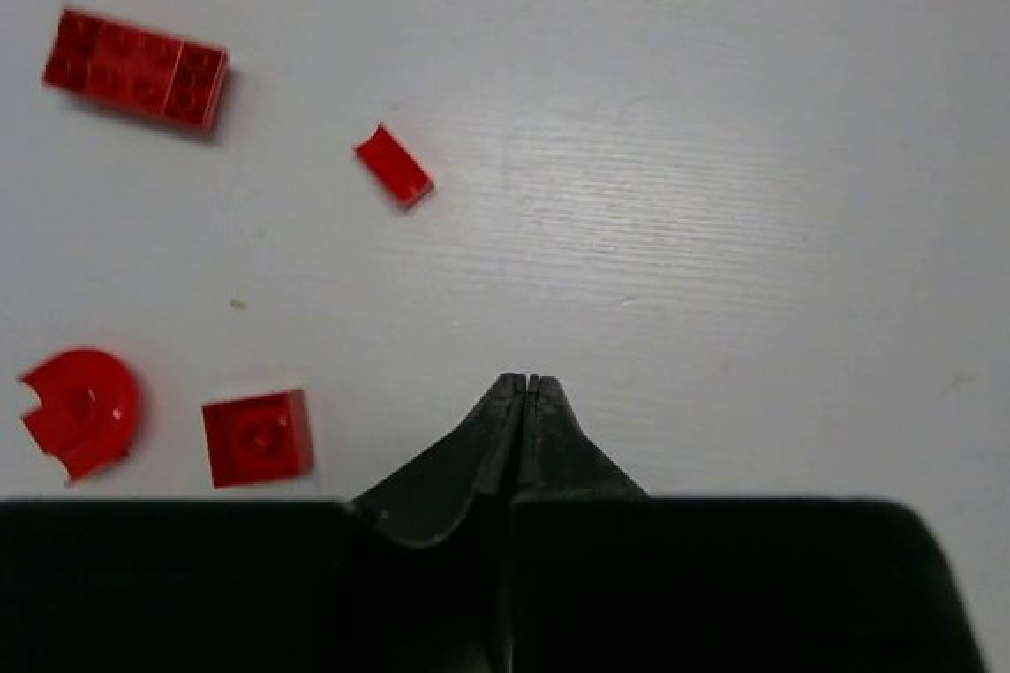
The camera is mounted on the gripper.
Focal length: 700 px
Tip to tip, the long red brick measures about 6.5 centimeters.
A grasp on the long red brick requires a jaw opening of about 3.2 centimeters.
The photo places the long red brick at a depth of 26.0 centimeters.
